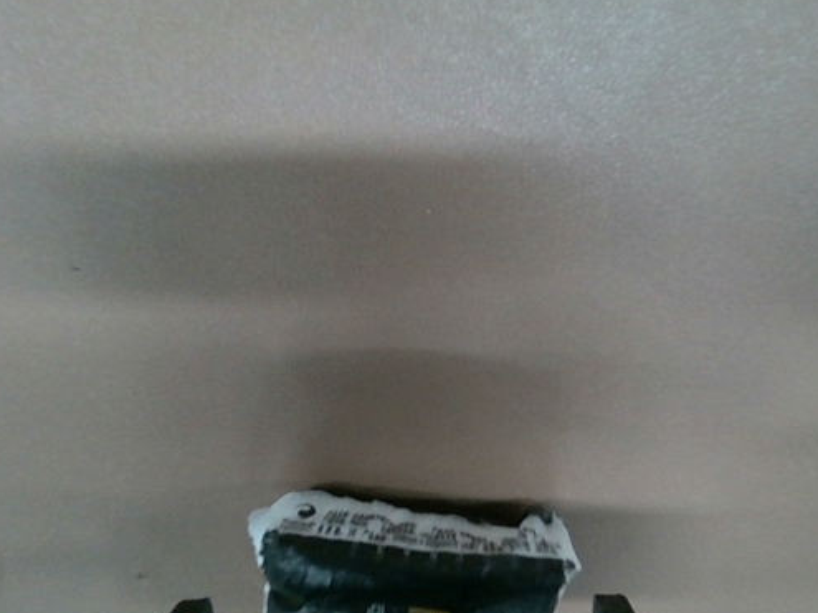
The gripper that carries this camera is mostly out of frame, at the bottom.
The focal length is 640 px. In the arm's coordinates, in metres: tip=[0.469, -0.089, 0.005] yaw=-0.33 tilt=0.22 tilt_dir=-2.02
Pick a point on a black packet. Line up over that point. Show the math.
Black packet: pixel (410, 605)
Spot straight below the gripper: (404, 608)
Gap right in the picture ≈ 0.003 m
Gap up in the picture ≈ 0.014 m
Picture right, in the arm's axes = (cos(yaw), sin(yaw)) = (cos(-0.33), sin(-0.33)) = (0.946, -0.324)
Picture up, in the arm's axes = (-sin(yaw), cos(yaw)) = (0.324, 0.946)
Move = gap right · picture right + gap up · picture up = 0.003 · (0.946, -0.324) + 0.014 · (0.324, 0.946) = (0.007, 0.012) m
New position = tip + move = (0.469, -0.089) + (0.007, 0.012) = (0.476, -0.077) m
Length of the move = √(0.007² + 0.012²) = 0.014 m
Lined up to begin with (within 0.02 m)? 0.014 < 0.02, so yes
